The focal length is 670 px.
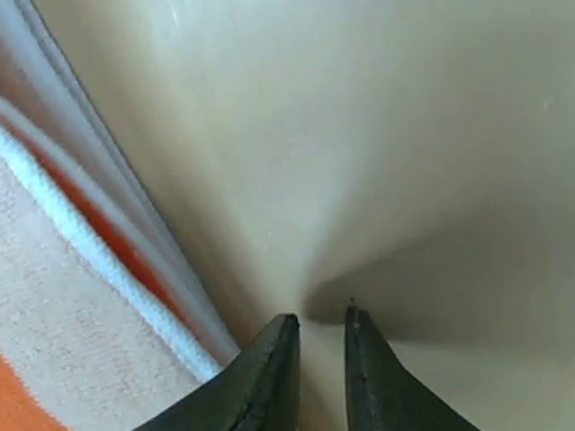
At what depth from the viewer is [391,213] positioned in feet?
0.45

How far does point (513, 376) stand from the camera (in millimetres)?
143

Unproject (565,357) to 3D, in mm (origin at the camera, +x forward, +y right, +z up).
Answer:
(137, 59, -30)

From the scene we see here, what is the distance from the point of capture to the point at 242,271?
0.518 feet

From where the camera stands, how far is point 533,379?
0.465 feet

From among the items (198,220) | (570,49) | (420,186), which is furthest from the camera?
(198,220)

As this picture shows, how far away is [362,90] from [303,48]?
0.01 metres

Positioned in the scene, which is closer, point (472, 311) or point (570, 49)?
point (570, 49)

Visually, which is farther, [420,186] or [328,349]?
[328,349]

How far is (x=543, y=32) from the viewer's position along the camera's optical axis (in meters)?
0.11

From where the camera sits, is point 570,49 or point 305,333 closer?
point 570,49

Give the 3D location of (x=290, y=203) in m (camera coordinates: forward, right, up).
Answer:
(0.145, 0.001, 0.002)

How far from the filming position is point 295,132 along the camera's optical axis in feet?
0.45

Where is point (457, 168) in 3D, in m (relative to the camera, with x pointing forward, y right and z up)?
(0.127, 0.033, 0.009)

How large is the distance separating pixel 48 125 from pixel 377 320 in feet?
0.27

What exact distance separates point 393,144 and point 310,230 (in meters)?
0.03

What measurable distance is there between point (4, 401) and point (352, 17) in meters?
0.14

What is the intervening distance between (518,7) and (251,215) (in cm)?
7.0

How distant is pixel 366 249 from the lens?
0.468ft

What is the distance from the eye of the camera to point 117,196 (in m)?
0.15

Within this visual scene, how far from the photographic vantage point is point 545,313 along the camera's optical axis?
0.13 m

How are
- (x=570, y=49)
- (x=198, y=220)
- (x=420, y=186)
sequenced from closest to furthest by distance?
(x=570, y=49), (x=420, y=186), (x=198, y=220)
